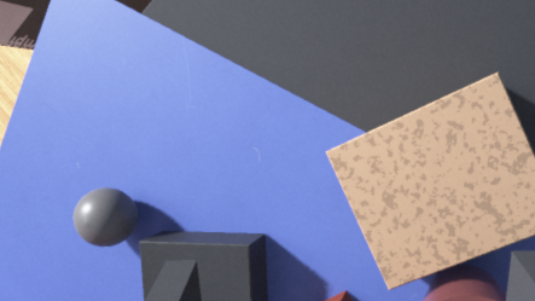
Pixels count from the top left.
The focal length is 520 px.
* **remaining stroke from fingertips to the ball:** 16 centimetres
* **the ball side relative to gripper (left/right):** Left
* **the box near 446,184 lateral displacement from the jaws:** Right: 5 centimetres
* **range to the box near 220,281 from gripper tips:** 18 centimetres
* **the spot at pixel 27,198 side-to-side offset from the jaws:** Left: 23 centimetres
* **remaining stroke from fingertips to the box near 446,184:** 10 centimetres
